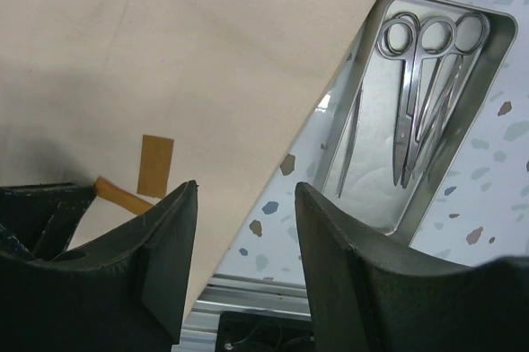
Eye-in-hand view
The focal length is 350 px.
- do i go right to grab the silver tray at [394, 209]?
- Yes
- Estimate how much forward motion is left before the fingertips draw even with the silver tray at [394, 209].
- The approach-axis offset between the TCP and the silver tray at [394, 209] is 76 mm.
